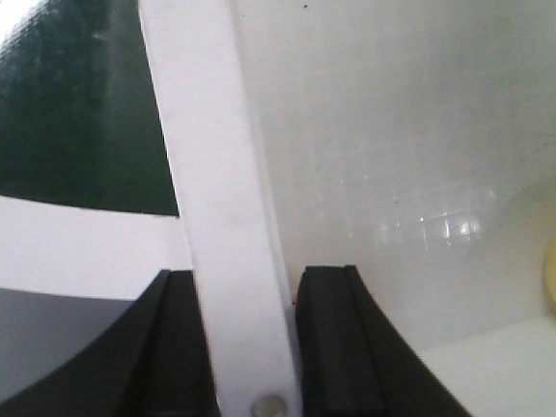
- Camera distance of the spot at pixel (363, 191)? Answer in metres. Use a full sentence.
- Measured from the camera, the spot at pixel (363, 191) is 0.33 metres away.
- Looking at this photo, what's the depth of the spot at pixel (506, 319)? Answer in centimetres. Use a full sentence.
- The distance from the camera to the spot at pixel (506, 319) is 36 centimetres.
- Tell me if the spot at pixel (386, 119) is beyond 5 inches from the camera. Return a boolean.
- true
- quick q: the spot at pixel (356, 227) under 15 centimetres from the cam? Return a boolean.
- false
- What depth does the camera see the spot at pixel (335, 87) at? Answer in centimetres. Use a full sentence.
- Seen from the camera, the spot at pixel (335, 87) lies at a depth of 31 centimetres.
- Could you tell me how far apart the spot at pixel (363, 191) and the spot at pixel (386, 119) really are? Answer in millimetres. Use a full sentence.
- The actual distance between the spot at pixel (363, 191) and the spot at pixel (386, 119) is close to 52 millimetres.
